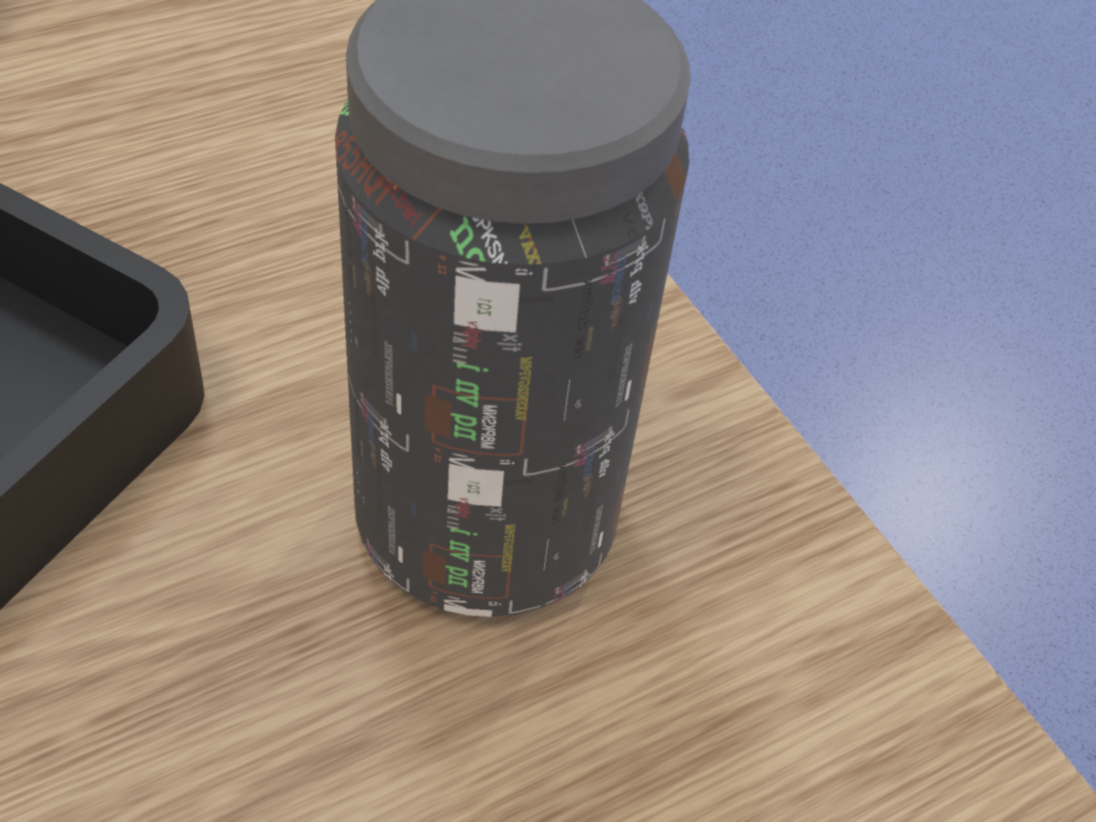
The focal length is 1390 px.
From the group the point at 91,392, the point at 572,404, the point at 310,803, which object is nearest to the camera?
the point at 572,404

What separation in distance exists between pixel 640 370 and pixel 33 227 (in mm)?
172

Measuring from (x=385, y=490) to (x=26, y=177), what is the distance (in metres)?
0.188

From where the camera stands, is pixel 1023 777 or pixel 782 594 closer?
pixel 1023 777

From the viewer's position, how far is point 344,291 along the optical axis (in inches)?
10.79

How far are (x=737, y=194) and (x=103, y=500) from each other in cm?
110.8

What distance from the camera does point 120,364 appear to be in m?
0.328

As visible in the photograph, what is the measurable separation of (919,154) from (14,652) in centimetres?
127.8

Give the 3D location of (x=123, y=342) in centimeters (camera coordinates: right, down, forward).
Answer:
(-11.3, -1.8, 37.1)

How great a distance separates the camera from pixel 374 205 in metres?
0.241

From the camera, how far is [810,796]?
0.307 meters

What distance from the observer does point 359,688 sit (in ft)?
1.034

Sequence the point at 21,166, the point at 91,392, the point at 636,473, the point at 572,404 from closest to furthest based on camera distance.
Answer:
the point at 572,404, the point at 91,392, the point at 636,473, the point at 21,166

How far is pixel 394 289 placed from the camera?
9.85 inches

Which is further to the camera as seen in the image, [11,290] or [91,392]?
[11,290]

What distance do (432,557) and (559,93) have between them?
117mm

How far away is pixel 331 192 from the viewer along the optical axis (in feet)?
1.380

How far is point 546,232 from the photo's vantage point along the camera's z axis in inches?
9.27

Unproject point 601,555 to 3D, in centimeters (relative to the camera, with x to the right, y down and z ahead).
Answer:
(1.3, 3.4, 33.0)

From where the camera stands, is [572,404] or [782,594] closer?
[572,404]

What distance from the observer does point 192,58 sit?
457 mm

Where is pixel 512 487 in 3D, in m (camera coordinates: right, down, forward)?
(-0.007, 0.016, 0.285)

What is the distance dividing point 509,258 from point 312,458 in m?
0.137
